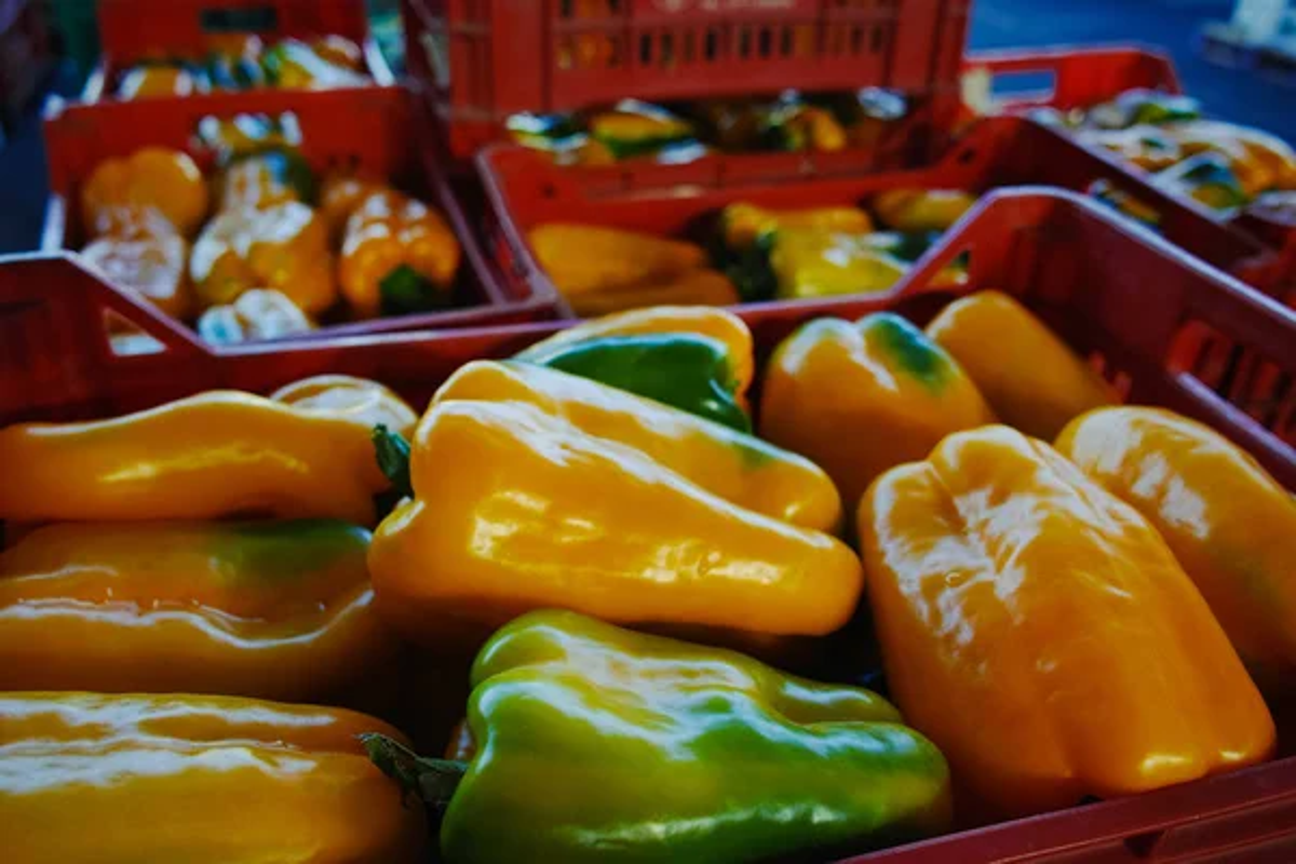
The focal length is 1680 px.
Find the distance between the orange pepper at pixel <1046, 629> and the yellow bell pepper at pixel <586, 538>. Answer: about 13.8 cm
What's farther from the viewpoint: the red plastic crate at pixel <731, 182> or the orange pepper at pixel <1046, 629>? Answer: the red plastic crate
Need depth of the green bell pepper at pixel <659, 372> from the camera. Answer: about 59.9 cm
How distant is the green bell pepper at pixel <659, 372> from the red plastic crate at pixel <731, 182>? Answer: about 46.5 cm
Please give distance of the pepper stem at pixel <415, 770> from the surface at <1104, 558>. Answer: about 21.1 cm
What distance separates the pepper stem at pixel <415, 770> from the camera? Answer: about 45.1 cm
